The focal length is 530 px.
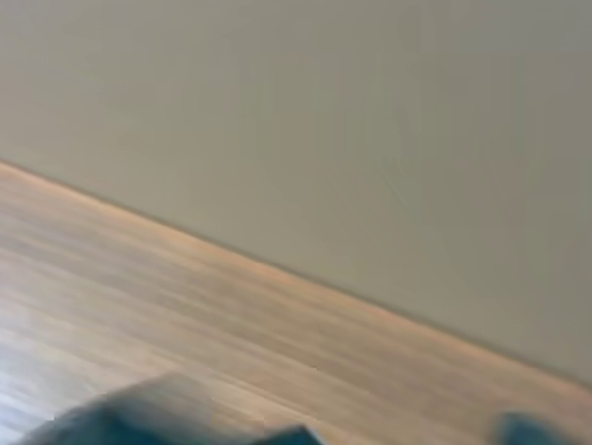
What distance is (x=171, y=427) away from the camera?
35.8 centimetres

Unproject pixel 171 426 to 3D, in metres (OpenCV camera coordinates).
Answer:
(-0.084, 0.138, 0.359)

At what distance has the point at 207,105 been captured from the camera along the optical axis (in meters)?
0.439

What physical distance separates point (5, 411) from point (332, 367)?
23.2cm

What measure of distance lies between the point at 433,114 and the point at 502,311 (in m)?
0.188

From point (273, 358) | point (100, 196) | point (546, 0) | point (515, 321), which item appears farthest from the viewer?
point (100, 196)

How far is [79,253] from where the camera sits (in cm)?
47.1

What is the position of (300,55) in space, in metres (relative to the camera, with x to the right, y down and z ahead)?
(0.004, -0.120, 0.389)

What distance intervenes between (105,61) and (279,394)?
0.997 feet

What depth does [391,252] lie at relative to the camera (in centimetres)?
45.7

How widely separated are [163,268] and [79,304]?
0.079 m

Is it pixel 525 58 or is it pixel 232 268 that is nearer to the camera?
pixel 525 58

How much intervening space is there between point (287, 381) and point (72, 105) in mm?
309

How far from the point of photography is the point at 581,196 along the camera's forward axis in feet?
1.228

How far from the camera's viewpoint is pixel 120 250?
48.5 centimetres

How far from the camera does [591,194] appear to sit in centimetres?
37.2

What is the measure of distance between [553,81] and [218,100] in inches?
9.69

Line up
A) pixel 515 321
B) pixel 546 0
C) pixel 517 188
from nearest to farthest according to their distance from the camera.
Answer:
pixel 546 0
pixel 517 188
pixel 515 321

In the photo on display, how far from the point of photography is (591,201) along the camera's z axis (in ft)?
1.228

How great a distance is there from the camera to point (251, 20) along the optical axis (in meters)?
0.387

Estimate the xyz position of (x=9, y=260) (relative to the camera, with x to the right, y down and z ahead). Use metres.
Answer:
(-0.240, 0.032, 0.450)

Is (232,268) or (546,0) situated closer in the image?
(546,0)
